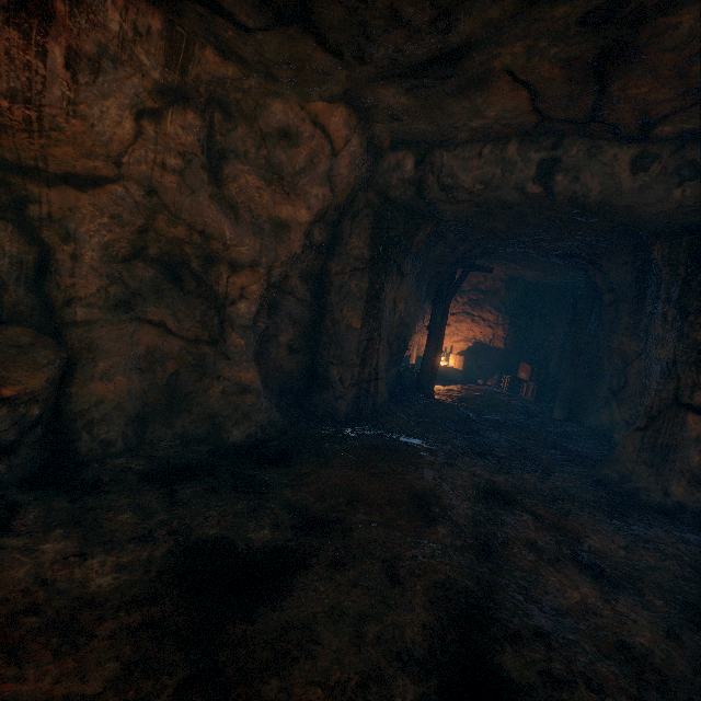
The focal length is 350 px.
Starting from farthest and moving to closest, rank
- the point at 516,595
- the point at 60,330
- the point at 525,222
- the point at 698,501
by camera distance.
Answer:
the point at 525,222, the point at 698,501, the point at 60,330, the point at 516,595

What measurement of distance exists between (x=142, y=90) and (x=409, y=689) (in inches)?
226

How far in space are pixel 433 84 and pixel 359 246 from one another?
2961 millimetres

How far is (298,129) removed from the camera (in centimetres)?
491

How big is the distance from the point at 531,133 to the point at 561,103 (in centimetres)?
74

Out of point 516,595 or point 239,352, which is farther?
point 239,352

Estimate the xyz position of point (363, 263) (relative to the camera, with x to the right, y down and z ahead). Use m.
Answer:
(0.25, -1.72, 6.93)

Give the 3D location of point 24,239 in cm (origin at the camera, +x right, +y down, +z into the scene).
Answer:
(-413, -141, 445)

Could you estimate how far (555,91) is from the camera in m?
4.30

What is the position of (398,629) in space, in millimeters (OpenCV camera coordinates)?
(332, 1942, 2441)

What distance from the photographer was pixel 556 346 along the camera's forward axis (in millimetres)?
13750

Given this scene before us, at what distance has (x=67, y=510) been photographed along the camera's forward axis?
3115 millimetres

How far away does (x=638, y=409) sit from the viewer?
286 inches

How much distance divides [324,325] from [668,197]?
227 inches

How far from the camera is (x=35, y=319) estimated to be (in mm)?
4449

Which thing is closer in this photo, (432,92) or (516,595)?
(516,595)

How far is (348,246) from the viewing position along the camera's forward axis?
6922mm

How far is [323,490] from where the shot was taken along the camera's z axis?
4117 mm

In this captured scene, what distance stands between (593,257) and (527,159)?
3800 mm

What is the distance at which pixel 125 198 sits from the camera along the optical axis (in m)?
4.40

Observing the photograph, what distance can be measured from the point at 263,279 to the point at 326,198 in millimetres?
1901

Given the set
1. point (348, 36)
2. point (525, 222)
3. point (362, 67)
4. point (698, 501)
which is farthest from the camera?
point (525, 222)
